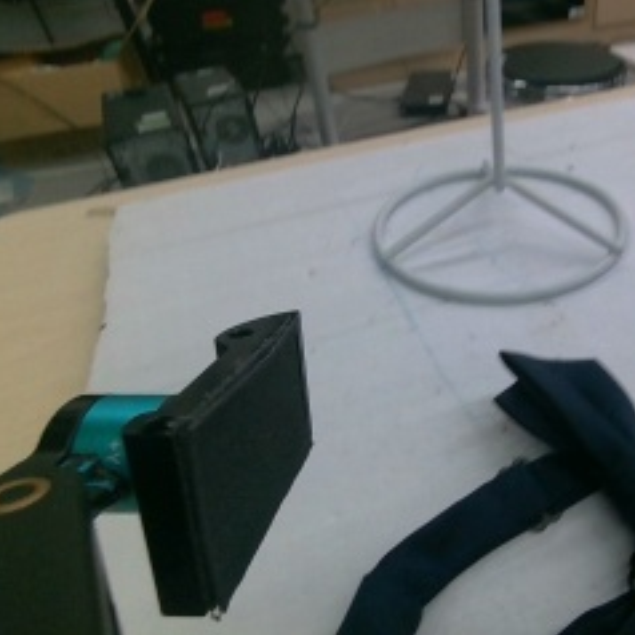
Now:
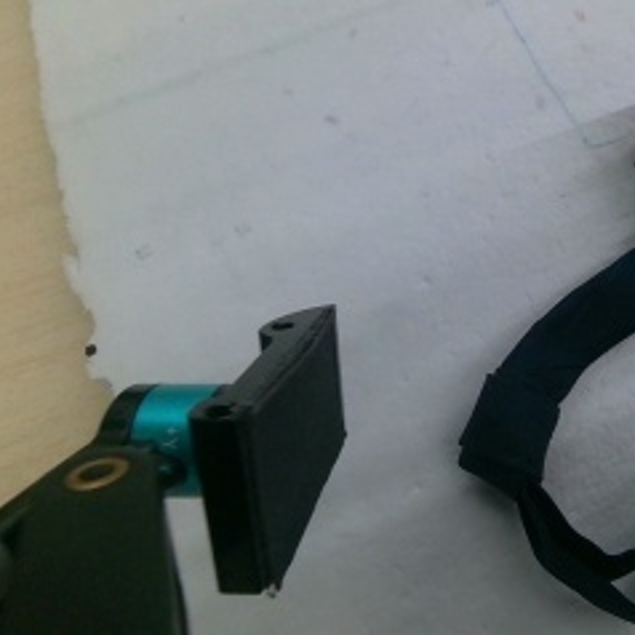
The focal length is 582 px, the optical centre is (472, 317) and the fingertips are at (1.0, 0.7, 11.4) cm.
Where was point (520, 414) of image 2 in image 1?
[388, 615]
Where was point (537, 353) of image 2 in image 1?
[408, 562]
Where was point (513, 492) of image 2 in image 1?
out of view
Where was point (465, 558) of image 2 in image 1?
out of view
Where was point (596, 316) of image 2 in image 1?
[458, 533]
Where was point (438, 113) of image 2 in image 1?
[363, 398]
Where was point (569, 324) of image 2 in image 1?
[437, 539]
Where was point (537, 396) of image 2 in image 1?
[405, 599]
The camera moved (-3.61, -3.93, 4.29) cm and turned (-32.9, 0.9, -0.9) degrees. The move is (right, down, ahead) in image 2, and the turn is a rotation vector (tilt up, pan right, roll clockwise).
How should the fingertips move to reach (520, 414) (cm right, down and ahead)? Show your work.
Match in image 1: (388, 615)
Lens distortion: small
Without the rotation = (388, 615) rotated by (32.9, -0.9, 0.9) degrees = (386, 257)
Parallax in y = 257 − 414 = -157 px
Pixels from centre = 257 − 317 = -60 px
Depth = (focal length × move down − pixels from centre × move ahead) / parallax = (582 × (-3.93) − (-60) × 4.29) / (-157) = (-2287.26 − (-257.4)) / (-157) = -2029.86 / (-157) = 12.9 cm
Right of the camera = (x − centre x) × depth / focal length = (520 − 472) × 12.9 / 582 = 1.1 cm
Down from the camera = (y − centre y) × depth / focal length = (414 − 317) × 12.9 / 582 = 2.1 cm
From the fingertips = (right, down, depth) − fingertips = (1.1, 2.1, 12.9) − (1.0, 0.7, 11.4) = (0.1, 1.4, 1.5) cm
Between the fingers? maybe
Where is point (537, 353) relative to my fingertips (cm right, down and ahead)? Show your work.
Match in image 1: (408, 562)
Lens distortion: small
Without the rotation = (408, 562) rotated by (32.9, -0.9, 0.9) degrees = (402, 213)
Parallax in y = 213 − 353 = -140 px
Pixels from centre = 213 − 317 = -104 px
Depth = (focal length × move down − pixels from centre × move ahead) / parallax = (582 × (-3.93) − (-104) × 4.29) / (-140) = (-2287.26 − (-446.16)) / (-140) = -1841.1 / (-140) = 13.2 cm
Right of the camera = (x − centre x) × depth / focal length = (537 − 472) × 13.2 / 582 = 1.5 cm
Down from the camera = (y − centre y) × depth / focal length = (353 − 317) × 13.2 / 582 = 0.8 cm
From the fingertips = (right, down, depth) − fingertips = (1.5, 0.8, 13.2) − (1.0, 0.7, 11.4) = (0.5, 0.1, 1.8) cm
Between the fingers? no
